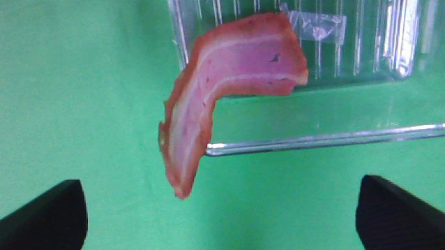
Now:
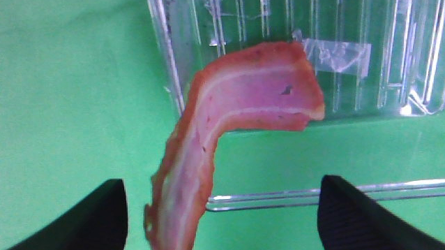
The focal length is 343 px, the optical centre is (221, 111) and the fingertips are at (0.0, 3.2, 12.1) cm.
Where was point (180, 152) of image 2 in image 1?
[185, 93]
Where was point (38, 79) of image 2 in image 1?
[59, 48]
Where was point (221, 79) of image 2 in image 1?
[219, 46]
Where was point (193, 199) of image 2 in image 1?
[195, 140]
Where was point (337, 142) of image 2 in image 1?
[320, 104]
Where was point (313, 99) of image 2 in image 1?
[298, 65]
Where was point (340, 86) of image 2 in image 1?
[320, 55]
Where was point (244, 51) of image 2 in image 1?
[238, 21]
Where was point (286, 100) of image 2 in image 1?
[274, 67]
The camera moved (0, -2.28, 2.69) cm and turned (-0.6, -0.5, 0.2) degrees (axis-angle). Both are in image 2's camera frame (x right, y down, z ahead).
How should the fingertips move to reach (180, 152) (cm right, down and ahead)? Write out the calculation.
Same point in image 1: (185, 93)
Lens distortion: small
Without the rotation = (185, 93) rotated by (0.6, 0.5, -0.2) degrees = (188, 90)
Parallax in y = 90 - 152 = -62 px
Pixels from centre = 90 - 111 = -21 px
Depth = (focal length * move down - pixels from centre * move ahead) / parallax = (343 * (-2.28) - (-21) * 2.69) / (-62) = (-782.04 - (-56.49)) / (-62) = -725.55 / (-62) = 11.7 cm
Right of the camera = (x - centre x) * depth / focal length = (180 - 221) * 11.7 / 343 = -1.4 cm
Down from the camera = (y - centre y) * depth / focal length = (152 - 111) * 11.7 / 343 = 1.4 cm
From the fingertips = (right, down, depth) - fingertips = (-1.4, 1.4, 11.7) - (0.0, 3.2, 12.1) = (-1.4, -1.8, -0.4) cm
Between the fingers? maybe
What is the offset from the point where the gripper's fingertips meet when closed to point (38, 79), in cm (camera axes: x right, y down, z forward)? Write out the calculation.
Same point in image 1: (59, 48)
Lens distortion: small
Without the rotation = (59, 48) rotated by (0.6, 0.5, -0.2) degrees = (62, 45)
Parallax in y = 45 - 79 = -34 px
Pixels from centre = 45 - 111 = -66 px
Depth = (focal length * move down - pixels from centre * move ahead) / parallax = (343 * (-2.28) - (-66) * 2.69) / (-34) = (-782.04 - (-177.54)) / (-34) = -604.5 / (-34) = 17.8 cm
Right of the camera ~ -9.3 cm
Down from the camera ~ -1.6 cm
From the fingertips = (right, down, depth) - fingertips = (-9.3, -1.6, 17.8) - (0.0, 3.2, 12.1) = (-9.3, -4.8, 5.7) cm
Between the fingers? no
